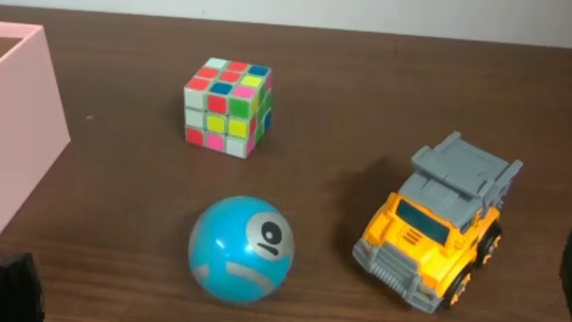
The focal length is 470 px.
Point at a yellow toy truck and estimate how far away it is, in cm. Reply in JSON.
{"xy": [440, 223], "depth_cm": 25.2}
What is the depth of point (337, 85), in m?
0.490
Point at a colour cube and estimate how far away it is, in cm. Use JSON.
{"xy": [229, 108], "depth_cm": 36.1}
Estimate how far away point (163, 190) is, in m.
0.348
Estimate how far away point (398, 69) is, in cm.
52.6
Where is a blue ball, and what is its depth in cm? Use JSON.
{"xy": [240, 249], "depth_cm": 24.2}
